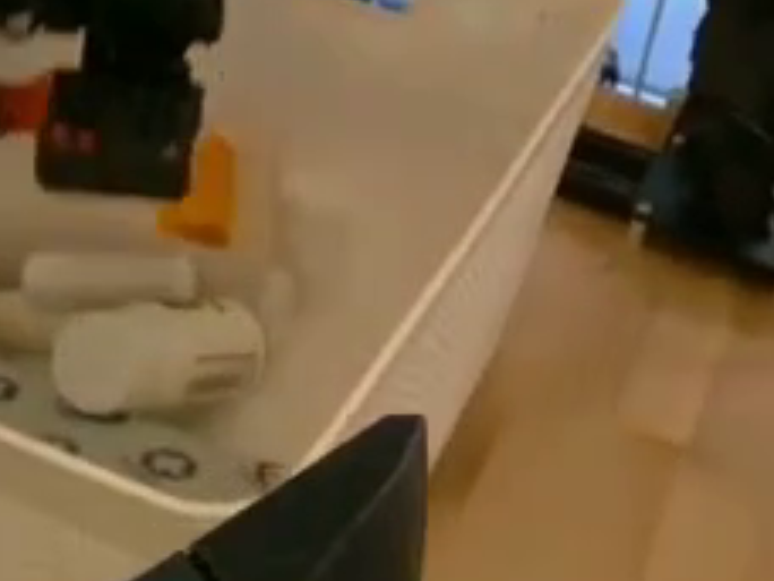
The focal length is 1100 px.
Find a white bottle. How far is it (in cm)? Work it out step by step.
Location: (151, 355)
Edges: (51, 364), (261, 349)
Apparent span = sqrt((261 - 51)^2 + (364 - 349)^2) = 211 px
True span: about 9.7 cm
Depth = focal length * true span / apparent span = 1100 * 9.7 / 211 = 50.6 cm
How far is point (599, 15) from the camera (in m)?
0.516
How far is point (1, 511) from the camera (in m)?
0.262
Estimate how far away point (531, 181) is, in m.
0.430
